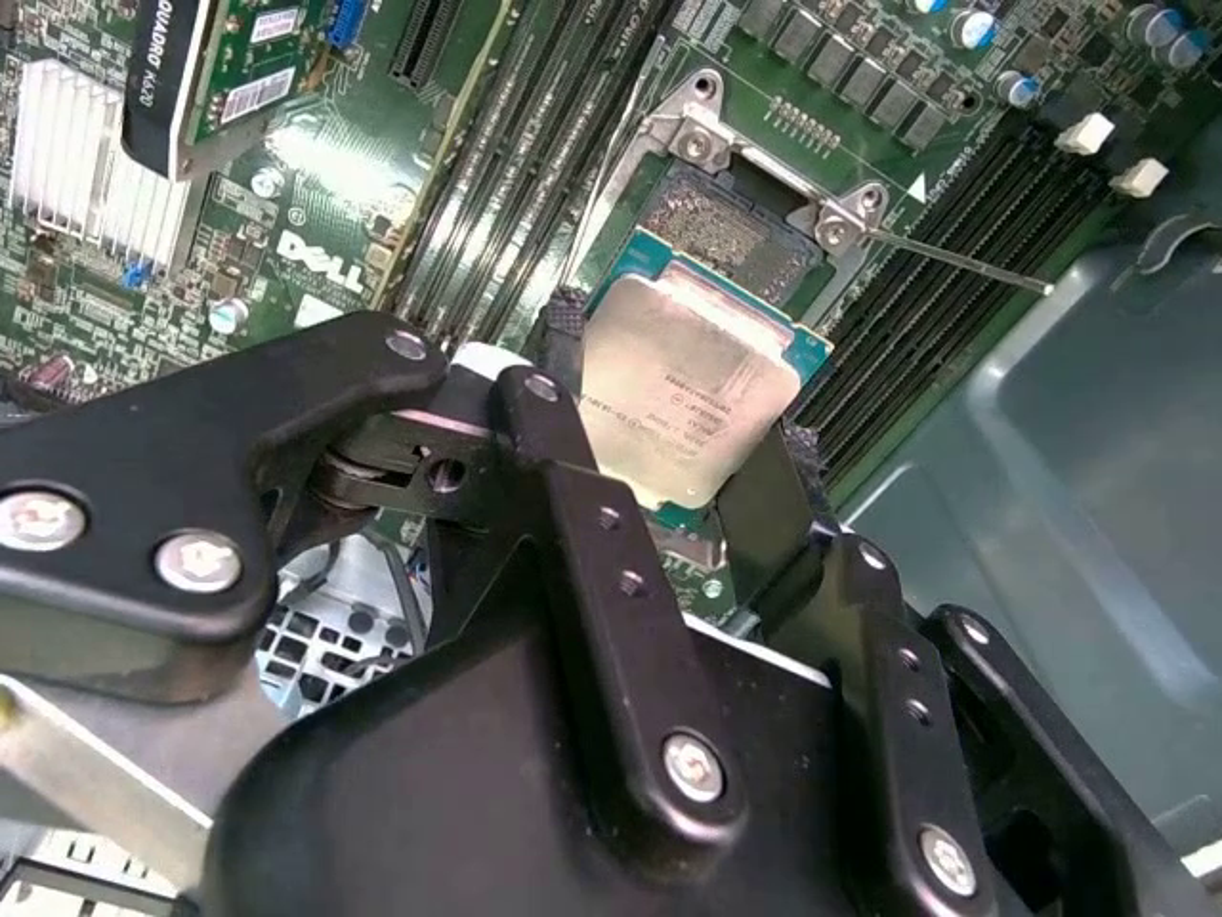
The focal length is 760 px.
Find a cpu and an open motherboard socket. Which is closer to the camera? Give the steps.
Cpu: at (692, 390), depth ≈ 14.5 cm
Open motherboard socket: at (747, 205), depth ≈ 20.9 cm
Comparison: 14.5 < 20.9
Closer to the camera: cpu
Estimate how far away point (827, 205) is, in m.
0.205
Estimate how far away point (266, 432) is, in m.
0.078
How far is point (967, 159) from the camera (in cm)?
20.3
